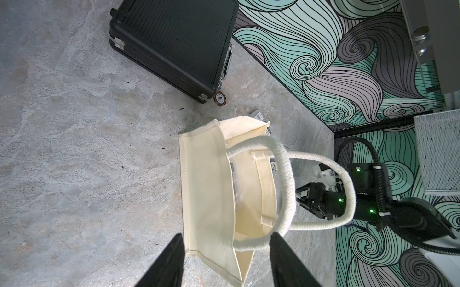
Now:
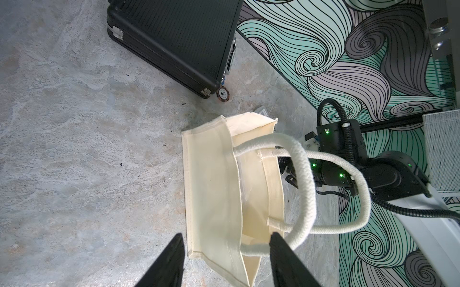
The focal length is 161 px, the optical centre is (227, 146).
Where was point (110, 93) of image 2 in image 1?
[111, 99]
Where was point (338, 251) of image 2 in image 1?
[335, 251]
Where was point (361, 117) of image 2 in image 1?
[355, 119]
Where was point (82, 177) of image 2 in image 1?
[86, 179]
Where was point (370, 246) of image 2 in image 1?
[367, 246]
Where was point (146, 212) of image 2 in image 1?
[146, 213]
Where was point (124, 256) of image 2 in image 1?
[126, 254]
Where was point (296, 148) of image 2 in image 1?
[279, 148]
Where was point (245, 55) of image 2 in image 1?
[241, 60]
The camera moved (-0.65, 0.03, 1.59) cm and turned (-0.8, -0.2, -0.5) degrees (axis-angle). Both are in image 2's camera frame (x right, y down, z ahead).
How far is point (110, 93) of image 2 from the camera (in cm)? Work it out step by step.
Same point in image 1: (111, 99)
Lens distortion: small
Without the rotation = (111, 99) rotated by (0.8, 0.2, 0.5) degrees = (112, 96)
Shift in y = 96 - 93 = 3 px, too small to triangulate
Depth by eye ≈ 27.3 cm
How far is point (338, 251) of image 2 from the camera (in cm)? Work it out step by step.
Same point in image 1: (335, 251)
Lens distortion: small, but non-square pixels can throw off triangulation
Depth by eye ≈ 69.6 cm
